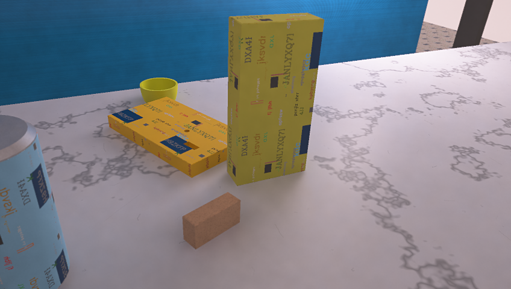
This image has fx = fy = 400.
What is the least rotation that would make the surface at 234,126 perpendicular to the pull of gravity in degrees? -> 90 degrees
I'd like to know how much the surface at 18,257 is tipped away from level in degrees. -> 90 degrees
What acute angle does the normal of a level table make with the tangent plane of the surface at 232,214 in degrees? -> 0 degrees
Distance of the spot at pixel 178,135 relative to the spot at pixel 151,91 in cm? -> 13.1 centimetres
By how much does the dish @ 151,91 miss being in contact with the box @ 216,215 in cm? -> 26.2 centimetres
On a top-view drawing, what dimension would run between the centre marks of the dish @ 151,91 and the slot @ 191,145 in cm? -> 18.1 centimetres
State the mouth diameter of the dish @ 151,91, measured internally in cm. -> 4.9 centimetres
